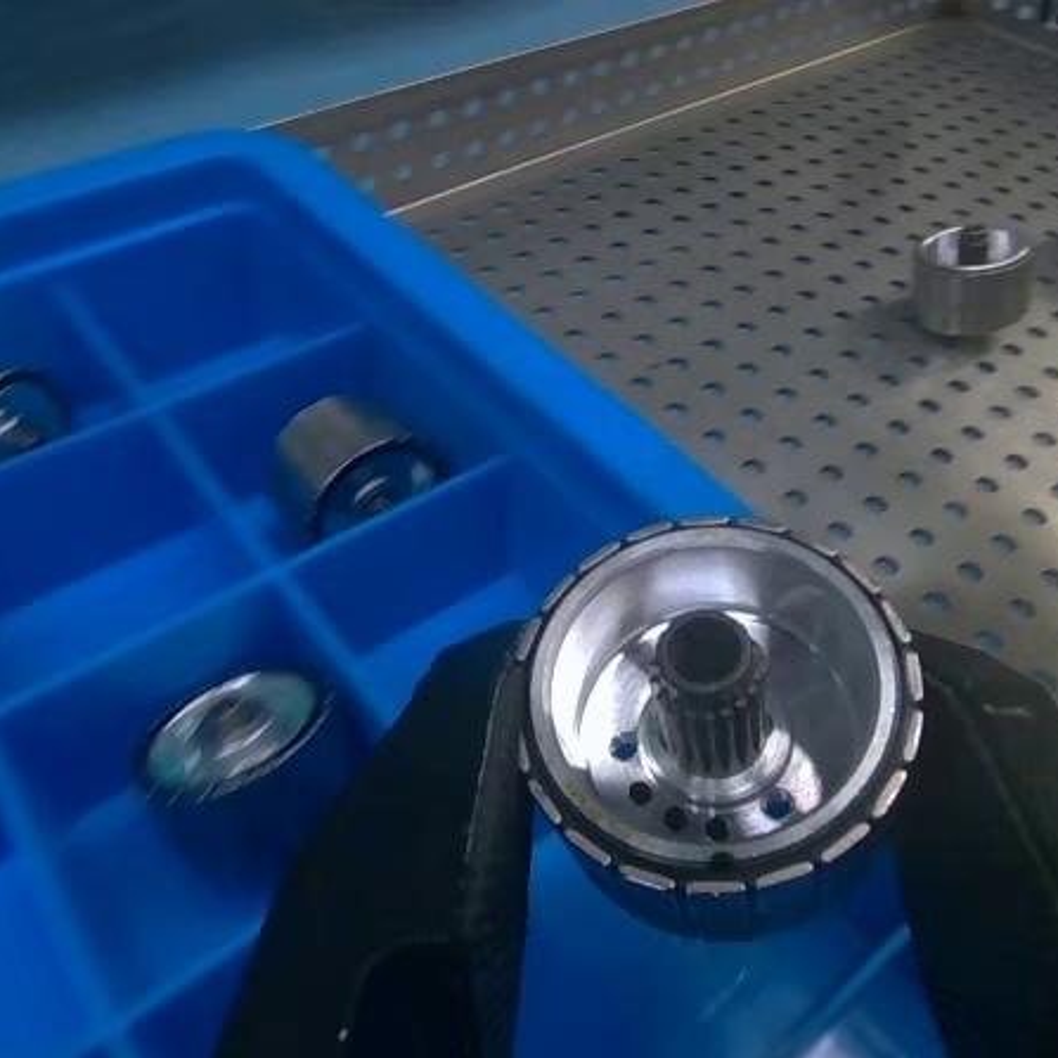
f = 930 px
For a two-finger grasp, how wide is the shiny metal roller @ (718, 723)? 37 millimeters
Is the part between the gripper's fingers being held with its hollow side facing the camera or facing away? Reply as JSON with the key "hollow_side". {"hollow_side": "facing the camera"}
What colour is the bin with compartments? Bright blue
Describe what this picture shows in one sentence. A black gripper holds a round, hollow metal part with a splined centre over a divided bin containing similar parts, while another metal part sits on a perforated metal surface nearby.
